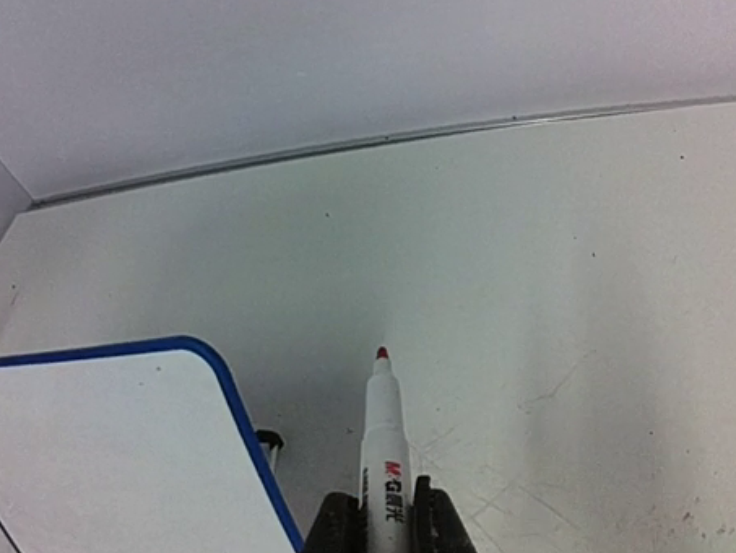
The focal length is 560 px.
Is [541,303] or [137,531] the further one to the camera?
[541,303]

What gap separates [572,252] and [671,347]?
0.396ft

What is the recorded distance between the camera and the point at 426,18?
52.3cm

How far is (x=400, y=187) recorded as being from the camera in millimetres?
567

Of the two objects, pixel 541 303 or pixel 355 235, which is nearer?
pixel 541 303

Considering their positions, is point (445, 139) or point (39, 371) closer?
point (39, 371)

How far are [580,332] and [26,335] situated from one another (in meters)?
0.650

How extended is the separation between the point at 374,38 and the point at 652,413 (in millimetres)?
448

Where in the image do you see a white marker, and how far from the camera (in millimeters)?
[385,436], 107 millimeters

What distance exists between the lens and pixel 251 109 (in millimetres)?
664

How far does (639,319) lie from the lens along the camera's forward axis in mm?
392

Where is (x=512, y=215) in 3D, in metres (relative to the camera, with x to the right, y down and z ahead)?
(0.132, -0.055, 0.496)

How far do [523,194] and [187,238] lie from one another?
0.384m

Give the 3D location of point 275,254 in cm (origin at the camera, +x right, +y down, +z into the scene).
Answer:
(-9.5, -2.2, 56.8)

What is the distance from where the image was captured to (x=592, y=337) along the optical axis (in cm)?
39.8

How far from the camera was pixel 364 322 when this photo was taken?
18.84 inches

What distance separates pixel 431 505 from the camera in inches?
3.66

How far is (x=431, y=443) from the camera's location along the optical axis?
1.289 ft
